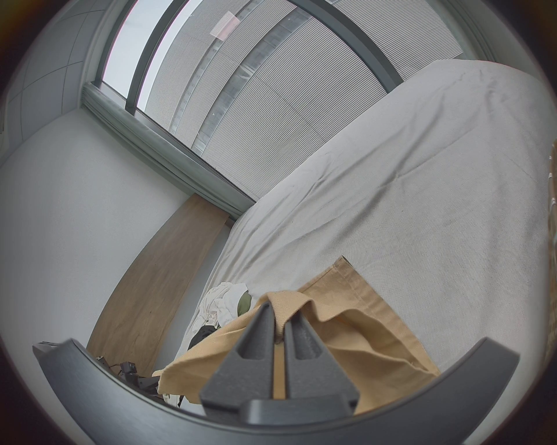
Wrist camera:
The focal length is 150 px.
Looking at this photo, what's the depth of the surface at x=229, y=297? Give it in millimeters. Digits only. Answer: 452
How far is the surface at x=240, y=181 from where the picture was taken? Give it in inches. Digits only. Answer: 49.5
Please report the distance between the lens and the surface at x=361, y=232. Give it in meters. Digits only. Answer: 0.261
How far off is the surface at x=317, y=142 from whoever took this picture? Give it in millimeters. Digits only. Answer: 936
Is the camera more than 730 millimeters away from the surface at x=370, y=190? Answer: No.
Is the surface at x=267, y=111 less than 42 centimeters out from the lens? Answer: No.
